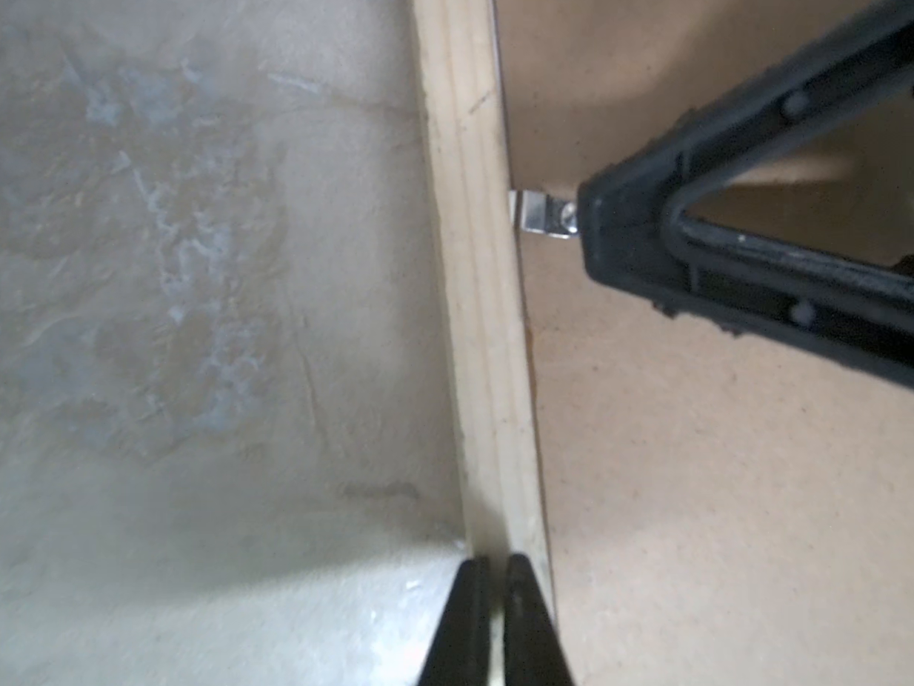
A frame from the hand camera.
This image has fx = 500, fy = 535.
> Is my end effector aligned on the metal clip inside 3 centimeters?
no
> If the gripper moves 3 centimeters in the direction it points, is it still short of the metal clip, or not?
yes
